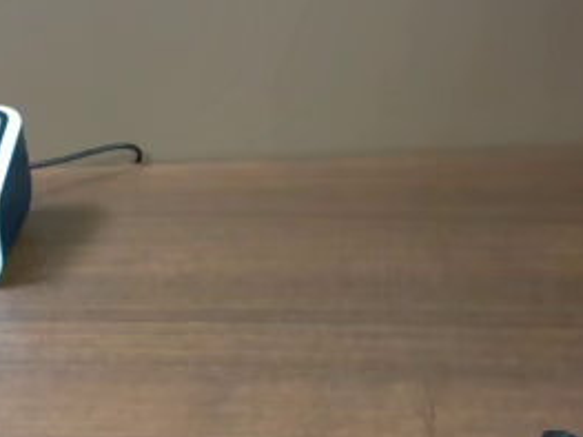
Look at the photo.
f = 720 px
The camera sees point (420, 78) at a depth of 61.3 centimeters.
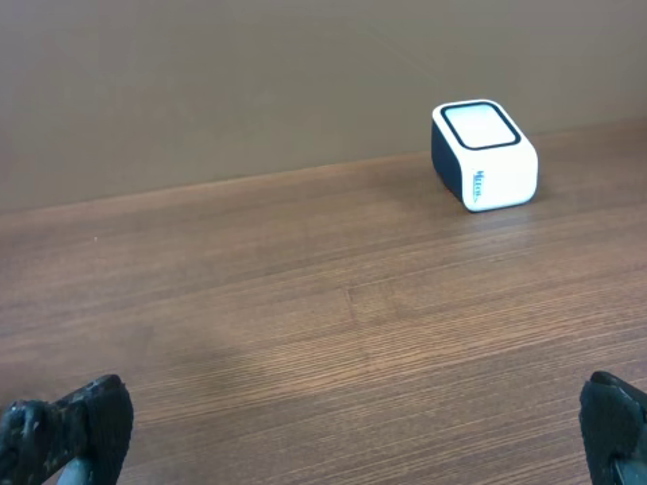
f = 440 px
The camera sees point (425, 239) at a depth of 43.5 centimeters.
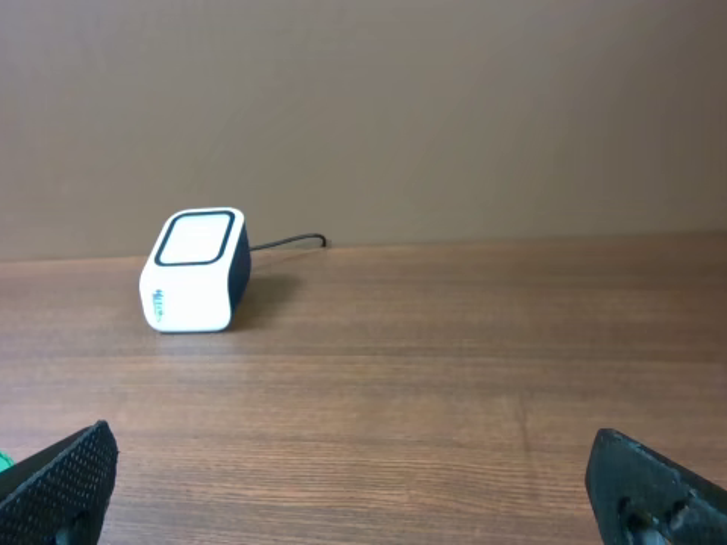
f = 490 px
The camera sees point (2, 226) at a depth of 67.3 centimeters.
